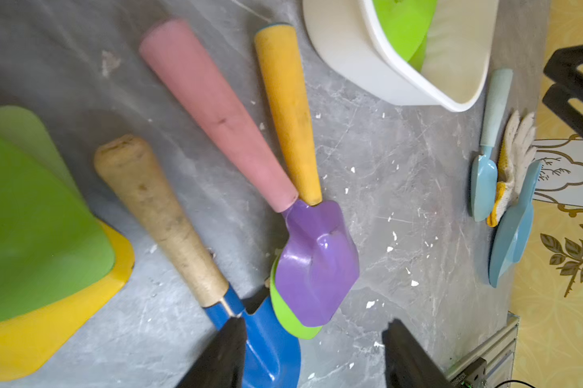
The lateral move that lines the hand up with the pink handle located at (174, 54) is 0.06 metres to the left.
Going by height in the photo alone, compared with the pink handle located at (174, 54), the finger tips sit lower.
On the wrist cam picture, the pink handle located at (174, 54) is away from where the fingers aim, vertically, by 0.08 metres up.
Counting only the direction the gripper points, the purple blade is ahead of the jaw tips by 0.07 metres.
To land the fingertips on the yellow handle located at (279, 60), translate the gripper 0.02 metres to the left, 0.08 metres up and 0.10 metres forward.
